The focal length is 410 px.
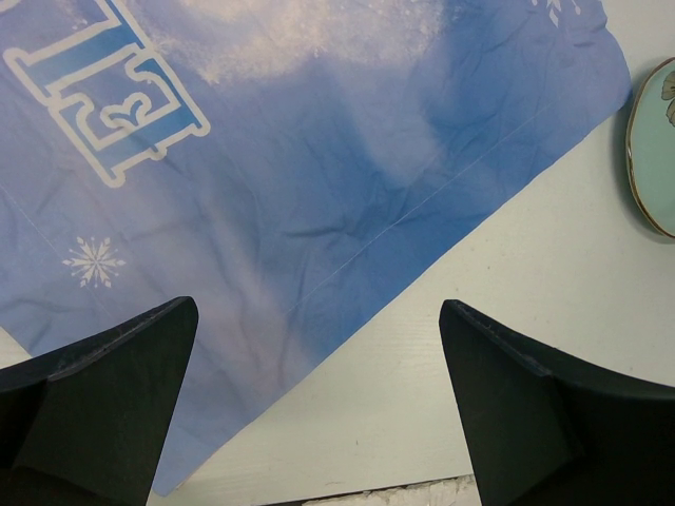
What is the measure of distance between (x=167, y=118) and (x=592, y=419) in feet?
0.93

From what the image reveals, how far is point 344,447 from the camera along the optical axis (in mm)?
332

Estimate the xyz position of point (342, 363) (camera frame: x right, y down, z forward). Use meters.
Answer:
(0.007, 0.082, 0.328)

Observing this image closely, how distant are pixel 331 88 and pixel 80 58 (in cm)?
16.5

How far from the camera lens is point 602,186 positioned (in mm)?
423

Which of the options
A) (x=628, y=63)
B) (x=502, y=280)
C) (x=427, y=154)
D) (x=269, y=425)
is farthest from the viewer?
(x=628, y=63)

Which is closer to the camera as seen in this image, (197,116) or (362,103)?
(197,116)

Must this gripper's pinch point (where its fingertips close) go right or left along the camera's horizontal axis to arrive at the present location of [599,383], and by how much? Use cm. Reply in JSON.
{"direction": "right", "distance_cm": 5.3}

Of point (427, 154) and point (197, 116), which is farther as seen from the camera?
point (427, 154)

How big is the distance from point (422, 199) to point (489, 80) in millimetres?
128

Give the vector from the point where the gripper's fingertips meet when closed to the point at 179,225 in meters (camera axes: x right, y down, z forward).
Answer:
(-0.098, -0.040, 0.128)

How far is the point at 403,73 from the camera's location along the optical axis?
0.33m

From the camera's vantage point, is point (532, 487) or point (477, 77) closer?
point (532, 487)

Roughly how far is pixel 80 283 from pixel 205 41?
17.9 centimetres

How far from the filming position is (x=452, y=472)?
14.60 inches

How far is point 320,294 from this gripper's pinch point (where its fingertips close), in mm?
166

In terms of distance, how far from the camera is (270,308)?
0.991 feet

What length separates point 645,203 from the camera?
1.453ft

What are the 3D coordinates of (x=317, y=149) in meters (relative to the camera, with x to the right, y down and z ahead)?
(-0.011, -0.082, 0.308)

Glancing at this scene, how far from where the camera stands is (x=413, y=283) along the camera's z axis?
0.35 m

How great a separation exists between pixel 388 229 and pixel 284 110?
12.2cm

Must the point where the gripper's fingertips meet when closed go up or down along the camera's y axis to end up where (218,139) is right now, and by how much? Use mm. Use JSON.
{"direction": "up", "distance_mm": 99}

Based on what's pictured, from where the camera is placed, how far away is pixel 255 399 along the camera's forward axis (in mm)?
302

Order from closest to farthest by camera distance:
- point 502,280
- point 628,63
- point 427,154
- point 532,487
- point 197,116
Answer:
point 532,487 → point 197,116 → point 427,154 → point 502,280 → point 628,63

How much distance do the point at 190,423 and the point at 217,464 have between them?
0.04m

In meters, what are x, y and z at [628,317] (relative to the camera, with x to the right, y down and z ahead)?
(0.323, 0.064, 0.446)

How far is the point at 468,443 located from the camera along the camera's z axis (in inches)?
4.64
